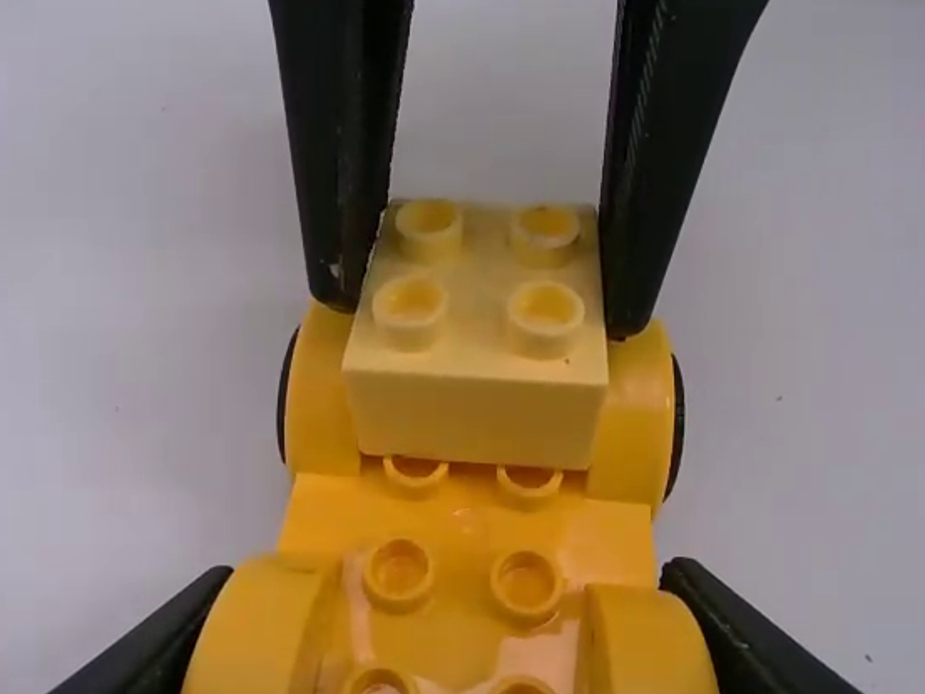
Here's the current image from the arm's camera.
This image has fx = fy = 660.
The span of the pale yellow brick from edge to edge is 3.3 cm.
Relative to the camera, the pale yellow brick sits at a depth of 8.6 cm.
